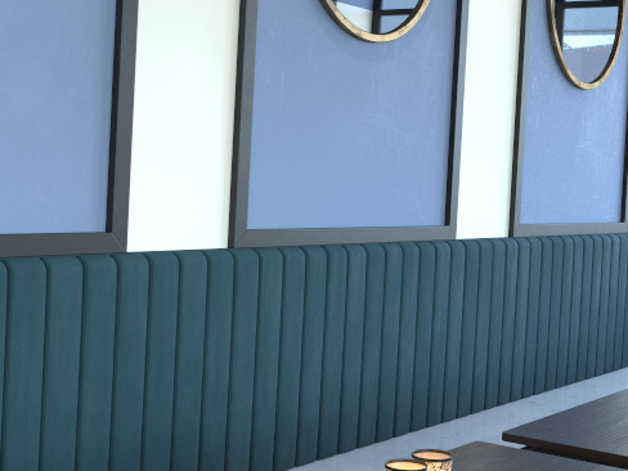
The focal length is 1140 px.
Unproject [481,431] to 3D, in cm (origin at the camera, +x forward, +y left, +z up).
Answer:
(425, -63, -73)

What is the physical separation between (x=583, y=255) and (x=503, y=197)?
29.4 inches

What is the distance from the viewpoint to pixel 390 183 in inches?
161

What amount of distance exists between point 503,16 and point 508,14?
45 mm

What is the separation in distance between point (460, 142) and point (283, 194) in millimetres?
1059

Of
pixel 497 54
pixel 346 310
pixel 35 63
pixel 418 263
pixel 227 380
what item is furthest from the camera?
pixel 497 54

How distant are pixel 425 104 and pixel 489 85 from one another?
1.64 ft

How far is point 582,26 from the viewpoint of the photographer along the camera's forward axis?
5251 millimetres

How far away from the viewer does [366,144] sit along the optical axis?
3952 millimetres

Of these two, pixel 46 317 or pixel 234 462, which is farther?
pixel 234 462

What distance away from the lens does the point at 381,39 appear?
3.93 m

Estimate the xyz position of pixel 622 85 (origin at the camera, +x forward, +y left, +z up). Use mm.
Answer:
(5714, -1576, 768)

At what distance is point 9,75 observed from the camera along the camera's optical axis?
2.77m

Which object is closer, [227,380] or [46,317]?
[46,317]

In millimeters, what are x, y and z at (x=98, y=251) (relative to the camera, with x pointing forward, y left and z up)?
(3003, 550, -40)

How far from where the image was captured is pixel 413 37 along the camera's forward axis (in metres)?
4.14

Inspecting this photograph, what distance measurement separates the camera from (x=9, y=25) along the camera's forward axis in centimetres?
276

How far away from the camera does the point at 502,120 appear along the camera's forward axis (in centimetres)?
472

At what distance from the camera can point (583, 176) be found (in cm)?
541

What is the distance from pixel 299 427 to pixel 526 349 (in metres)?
1.57

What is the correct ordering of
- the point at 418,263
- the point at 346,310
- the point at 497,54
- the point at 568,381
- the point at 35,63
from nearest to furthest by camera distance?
the point at 35,63 < the point at 346,310 < the point at 418,263 < the point at 497,54 < the point at 568,381

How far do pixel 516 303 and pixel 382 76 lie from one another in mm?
1306
